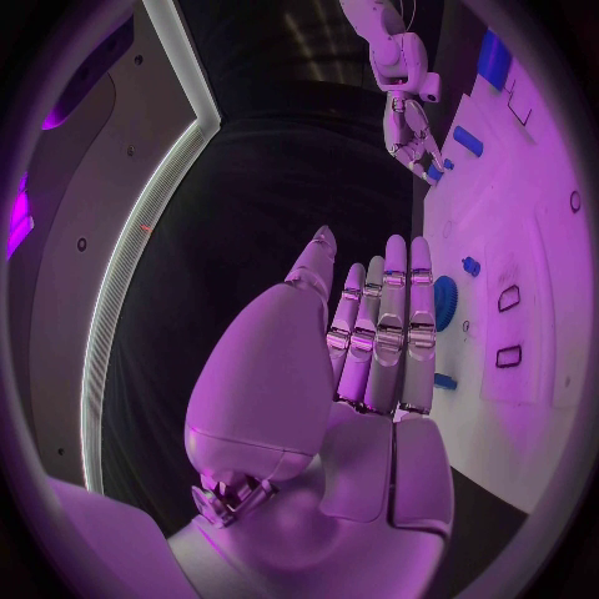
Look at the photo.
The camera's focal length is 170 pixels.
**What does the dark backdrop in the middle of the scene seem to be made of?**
Black fabric

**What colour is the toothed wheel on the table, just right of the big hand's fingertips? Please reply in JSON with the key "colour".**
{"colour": "blue"}

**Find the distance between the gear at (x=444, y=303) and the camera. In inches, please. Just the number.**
7.9

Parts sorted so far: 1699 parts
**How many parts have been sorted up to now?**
1699 parts

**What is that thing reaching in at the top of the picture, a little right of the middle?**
It's a robotic arm with a hand reaching toward the table.

